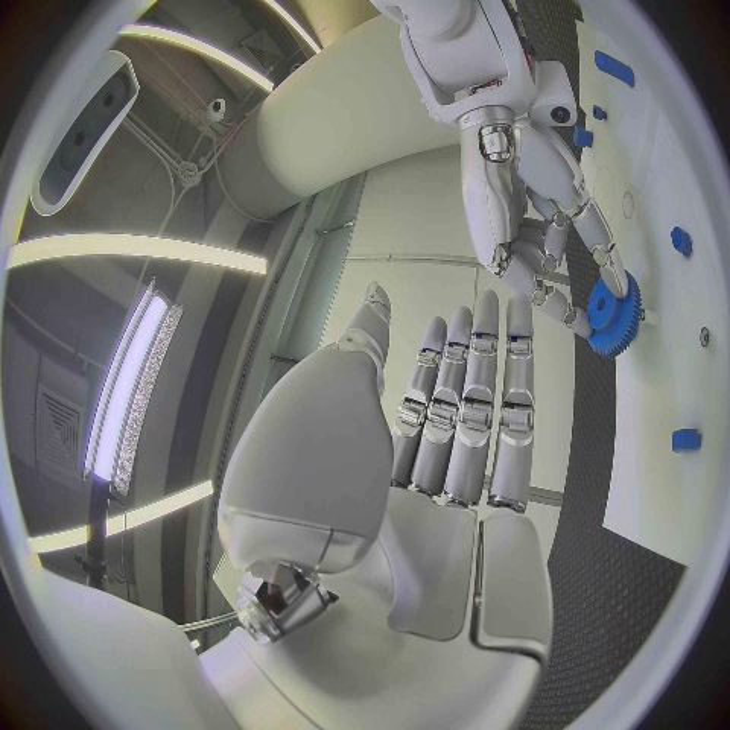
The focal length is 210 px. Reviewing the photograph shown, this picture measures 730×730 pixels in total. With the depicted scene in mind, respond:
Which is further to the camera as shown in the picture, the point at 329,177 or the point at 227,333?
the point at 227,333

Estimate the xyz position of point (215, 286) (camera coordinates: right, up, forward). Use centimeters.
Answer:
(-144.3, 63.0, 158.1)

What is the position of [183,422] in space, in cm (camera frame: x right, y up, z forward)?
(-167.1, -37.8, 140.7)

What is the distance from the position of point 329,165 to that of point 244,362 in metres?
1.46

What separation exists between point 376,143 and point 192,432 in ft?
7.92

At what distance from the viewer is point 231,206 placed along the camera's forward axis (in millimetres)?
1578

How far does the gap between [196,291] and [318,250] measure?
1.25 metres

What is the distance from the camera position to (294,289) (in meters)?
1.94

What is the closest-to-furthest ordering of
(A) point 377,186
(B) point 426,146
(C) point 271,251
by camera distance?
(B) point 426,146, (A) point 377,186, (C) point 271,251

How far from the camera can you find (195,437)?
148.5 cm

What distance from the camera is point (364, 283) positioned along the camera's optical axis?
1259 mm

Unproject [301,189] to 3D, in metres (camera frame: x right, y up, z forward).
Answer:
(-0.554, 1.212, 1.431)

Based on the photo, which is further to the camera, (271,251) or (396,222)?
(271,251)

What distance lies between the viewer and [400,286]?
3.789 ft

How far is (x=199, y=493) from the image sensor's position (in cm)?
124.5

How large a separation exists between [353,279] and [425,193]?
2.274 ft

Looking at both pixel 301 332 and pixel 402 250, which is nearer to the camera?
pixel 402 250

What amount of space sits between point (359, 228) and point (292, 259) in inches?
32.21

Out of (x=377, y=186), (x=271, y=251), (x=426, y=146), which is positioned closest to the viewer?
(x=426, y=146)

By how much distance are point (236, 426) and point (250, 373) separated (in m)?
0.41

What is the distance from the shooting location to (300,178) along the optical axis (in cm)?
133.5

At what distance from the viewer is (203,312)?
5.002 feet

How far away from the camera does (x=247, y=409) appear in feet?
5.55
